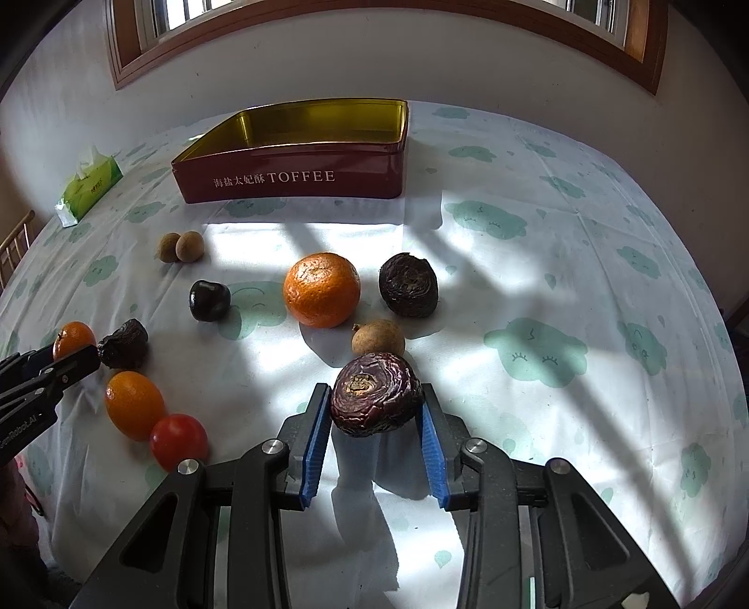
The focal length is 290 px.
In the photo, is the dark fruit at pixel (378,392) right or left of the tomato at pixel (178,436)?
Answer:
right
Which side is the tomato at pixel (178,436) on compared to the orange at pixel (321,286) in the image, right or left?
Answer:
left
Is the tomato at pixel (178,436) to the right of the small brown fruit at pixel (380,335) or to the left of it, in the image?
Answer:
left
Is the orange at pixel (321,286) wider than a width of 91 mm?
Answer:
no
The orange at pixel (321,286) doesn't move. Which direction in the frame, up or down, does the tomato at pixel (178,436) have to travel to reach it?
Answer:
up
